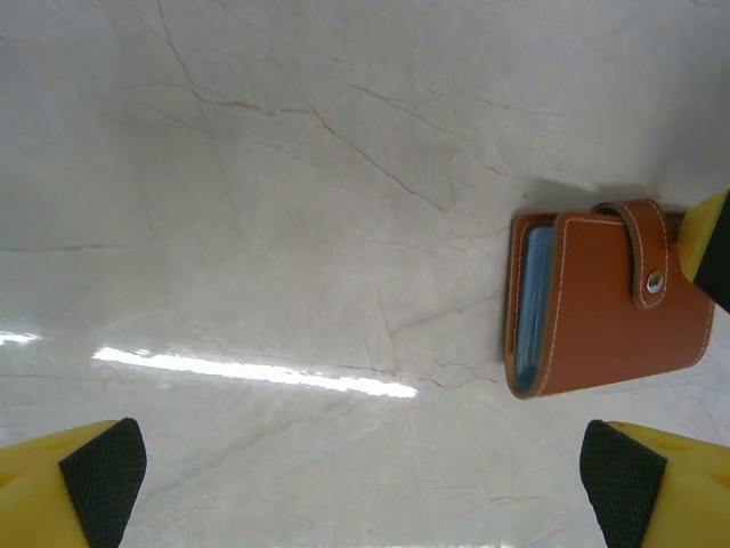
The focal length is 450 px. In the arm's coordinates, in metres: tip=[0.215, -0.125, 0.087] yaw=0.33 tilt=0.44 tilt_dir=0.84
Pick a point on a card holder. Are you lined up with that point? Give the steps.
Card holder: at (610, 299)
Where the gripper would land: (282, 329)
Offset right in the picture: about 0.125 m
Offset up in the picture: about 0.004 m
Picture right, in the arm's axes = (cos(yaw), sin(yaw)) = (cos(0.33), sin(0.33)) = (0.946, 0.324)
Picture up, in the arm's axes = (-sin(yaw), cos(yaw)) = (-0.324, 0.946)
Move = offset right * picture right + offset up * picture up = 0.125 * (0.946, 0.324) + 0.004 * (-0.324, 0.946) = (0.117, 0.044) m
New position = tip + move = (0.215, -0.125) + (0.117, 0.044) = (0.332, -0.081) m
Distance to move = sqrt(0.117^2 + 0.044^2) = 0.125 m
Lined up (within 0.02 m)? 0.125 >= 0.02, so no
